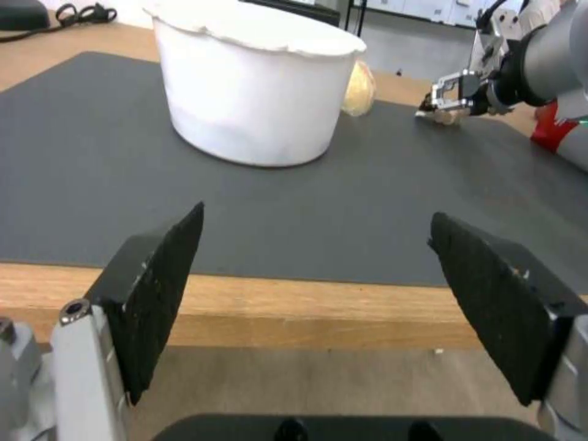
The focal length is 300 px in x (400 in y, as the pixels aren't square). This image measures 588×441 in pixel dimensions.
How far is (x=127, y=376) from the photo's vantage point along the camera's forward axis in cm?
7.9

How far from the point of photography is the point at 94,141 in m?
0.273

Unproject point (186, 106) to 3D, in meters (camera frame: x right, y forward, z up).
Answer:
(-0.096, 0.269, 0.079)

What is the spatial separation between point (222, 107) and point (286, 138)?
60mm

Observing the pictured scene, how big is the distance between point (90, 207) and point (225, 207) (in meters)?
0.093

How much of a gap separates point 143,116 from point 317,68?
201 mm

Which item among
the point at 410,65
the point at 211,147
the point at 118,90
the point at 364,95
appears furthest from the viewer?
the point at 410,65

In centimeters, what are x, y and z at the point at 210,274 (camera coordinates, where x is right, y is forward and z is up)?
(-5.1, 18.5, -2.4)

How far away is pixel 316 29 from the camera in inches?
15.07

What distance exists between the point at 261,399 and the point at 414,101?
76.1 cm

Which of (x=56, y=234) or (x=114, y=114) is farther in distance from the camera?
(x=114, y=114)

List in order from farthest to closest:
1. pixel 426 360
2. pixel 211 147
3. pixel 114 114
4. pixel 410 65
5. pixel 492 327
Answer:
1. pixel 410 65
2. pixel 426 360
3. pixel 114 114
4. pixel 211 147
5. pixel 492 327

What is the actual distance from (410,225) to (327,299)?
4.57 inches

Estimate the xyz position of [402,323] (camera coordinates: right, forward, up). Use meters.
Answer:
(0.070, 0.190, -0.048)

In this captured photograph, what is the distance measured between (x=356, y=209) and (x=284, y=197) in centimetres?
6.5

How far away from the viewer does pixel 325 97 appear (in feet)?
0.895

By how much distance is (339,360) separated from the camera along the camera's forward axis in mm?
1080

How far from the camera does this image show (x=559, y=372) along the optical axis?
7.4 centimetres

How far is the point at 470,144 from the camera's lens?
0.452 m

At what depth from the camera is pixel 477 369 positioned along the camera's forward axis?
1.120 meters

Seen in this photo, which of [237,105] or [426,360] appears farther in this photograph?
[426,360]

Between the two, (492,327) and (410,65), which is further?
(410,65)

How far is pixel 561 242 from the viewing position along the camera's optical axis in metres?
0.285
